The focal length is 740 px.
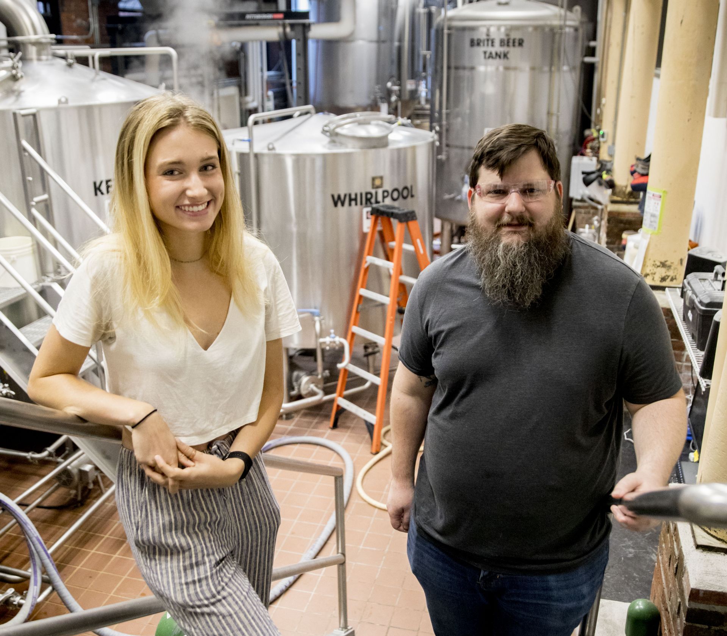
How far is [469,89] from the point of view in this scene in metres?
7.41

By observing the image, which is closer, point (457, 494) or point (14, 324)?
point (457, 494)

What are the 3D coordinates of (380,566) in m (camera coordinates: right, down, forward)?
(0.08, 1.15, 3.43)

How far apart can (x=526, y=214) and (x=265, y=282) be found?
1.92ft

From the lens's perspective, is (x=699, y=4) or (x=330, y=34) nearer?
(x=699, y=4)

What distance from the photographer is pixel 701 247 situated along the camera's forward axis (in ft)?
11.4

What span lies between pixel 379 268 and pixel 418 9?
19.5 ft

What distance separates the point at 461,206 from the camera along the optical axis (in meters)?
7.62

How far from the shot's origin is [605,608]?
255 cm

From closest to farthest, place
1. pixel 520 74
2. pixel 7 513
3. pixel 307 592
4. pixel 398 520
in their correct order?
pixel 398 520 → pixel 307 592 → pixel 7 513 → pixel 520 74

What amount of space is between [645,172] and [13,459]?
4.34 meters

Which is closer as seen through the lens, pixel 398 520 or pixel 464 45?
pixel 398 520

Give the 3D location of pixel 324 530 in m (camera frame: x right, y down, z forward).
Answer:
(-0.19, 1.04, 3.63)

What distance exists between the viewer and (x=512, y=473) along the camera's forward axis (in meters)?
1.63

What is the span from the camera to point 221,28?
24.0ft

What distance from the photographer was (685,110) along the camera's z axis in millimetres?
3752

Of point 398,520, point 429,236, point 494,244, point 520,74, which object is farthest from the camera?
point 520,74

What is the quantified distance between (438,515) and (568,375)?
484 millimetres

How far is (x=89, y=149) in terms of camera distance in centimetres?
418

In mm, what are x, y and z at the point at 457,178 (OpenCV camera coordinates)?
(978, -1461, 7766)

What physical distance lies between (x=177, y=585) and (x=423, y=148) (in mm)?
4171

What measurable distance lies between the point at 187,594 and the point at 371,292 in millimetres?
3453

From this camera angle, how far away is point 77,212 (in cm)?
415
